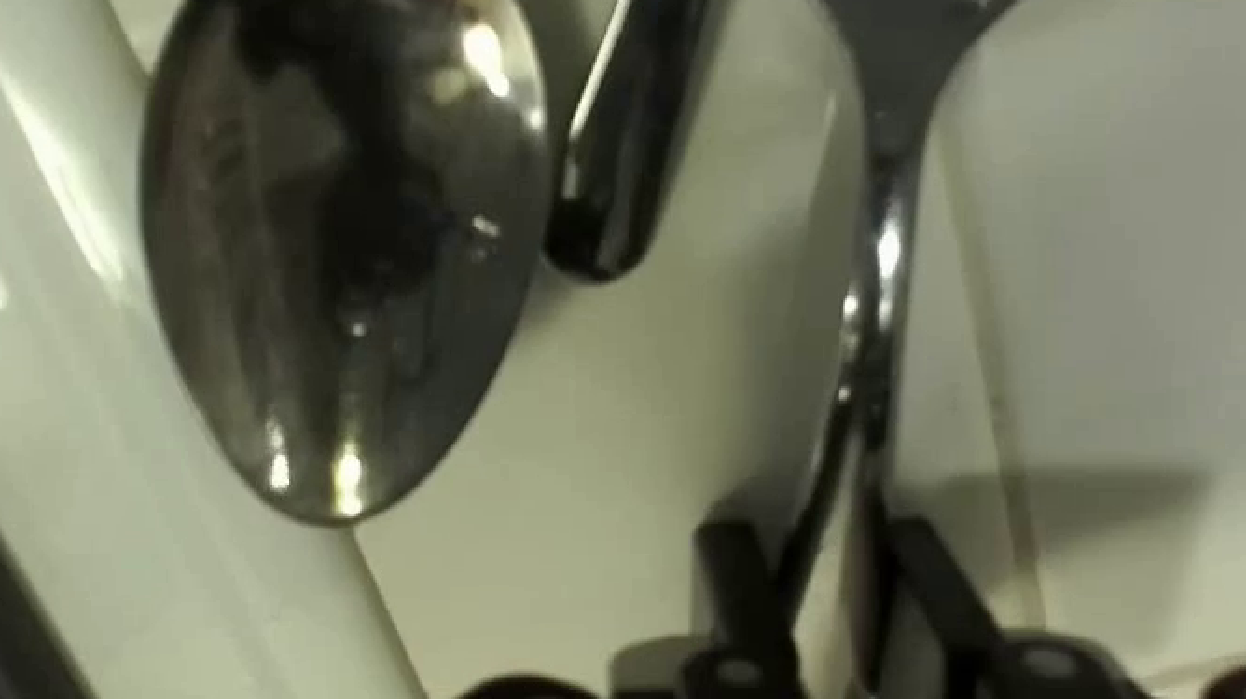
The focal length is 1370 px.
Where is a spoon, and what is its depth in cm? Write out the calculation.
Location: (349, 138)
Opposite edges: (140, 188), (546, 105)
Span in pixels = √((546 − 140)² + (188 − 105)²) = 414 px
Physical span ≈ 4.0 cm
Depth = focal length × physical span / span in pixels = 1370 × 4.0 / 414 = 13.2 cm
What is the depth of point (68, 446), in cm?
16.8
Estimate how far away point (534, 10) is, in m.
0.140
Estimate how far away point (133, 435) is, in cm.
16.7
